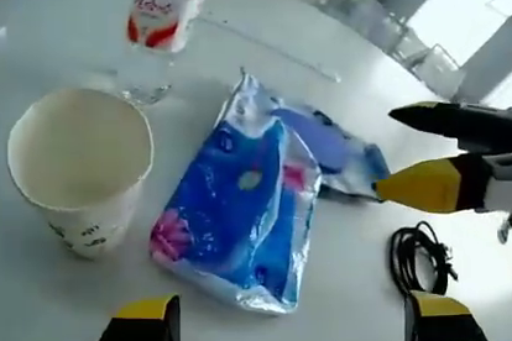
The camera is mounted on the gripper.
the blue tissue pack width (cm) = 10.7
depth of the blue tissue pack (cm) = 17.9
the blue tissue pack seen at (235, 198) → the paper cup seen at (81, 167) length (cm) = 10.6
